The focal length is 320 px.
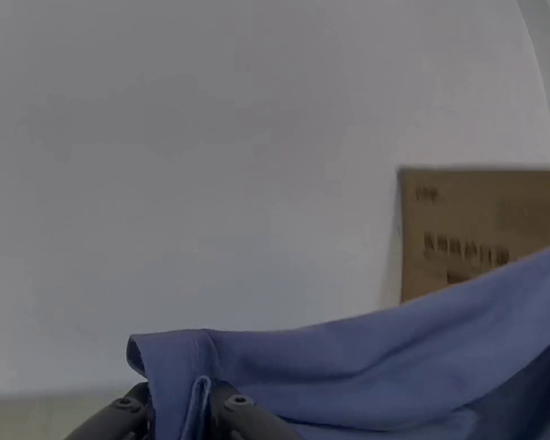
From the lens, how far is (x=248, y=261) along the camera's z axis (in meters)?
0.793

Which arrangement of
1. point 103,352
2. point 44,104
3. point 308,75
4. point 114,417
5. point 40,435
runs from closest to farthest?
point 114,417 < point 40,435 < point 44,104 < point 103,352 < point 308,75

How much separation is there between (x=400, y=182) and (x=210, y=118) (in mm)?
592

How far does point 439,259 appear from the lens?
83.4 cm

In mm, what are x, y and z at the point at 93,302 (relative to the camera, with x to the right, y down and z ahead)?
(-424, 196, 656)

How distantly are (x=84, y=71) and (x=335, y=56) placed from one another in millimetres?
670

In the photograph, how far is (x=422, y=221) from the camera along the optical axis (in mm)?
891

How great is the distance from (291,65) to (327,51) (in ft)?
0.437

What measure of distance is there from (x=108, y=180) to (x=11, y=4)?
0.592 meters

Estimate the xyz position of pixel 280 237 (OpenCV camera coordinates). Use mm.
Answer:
(13, 43, 820)

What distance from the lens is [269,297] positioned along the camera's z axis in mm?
822

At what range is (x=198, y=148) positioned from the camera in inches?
28.70

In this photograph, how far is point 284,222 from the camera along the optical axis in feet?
2.695

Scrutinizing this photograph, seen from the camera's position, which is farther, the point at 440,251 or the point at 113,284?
the point at 440,251

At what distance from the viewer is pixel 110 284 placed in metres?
0.669

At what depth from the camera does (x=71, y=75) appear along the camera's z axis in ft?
1.984

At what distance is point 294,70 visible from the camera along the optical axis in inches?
31.90

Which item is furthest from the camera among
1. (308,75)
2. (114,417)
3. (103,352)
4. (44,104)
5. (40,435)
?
(308,75)

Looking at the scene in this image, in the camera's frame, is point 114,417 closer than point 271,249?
Yes

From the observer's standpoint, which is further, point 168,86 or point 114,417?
point 168,86

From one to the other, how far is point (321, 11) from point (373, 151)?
433 mm

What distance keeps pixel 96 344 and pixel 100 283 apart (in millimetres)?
166

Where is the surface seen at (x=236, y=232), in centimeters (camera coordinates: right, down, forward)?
(-9.4, 2.9, 77.6)
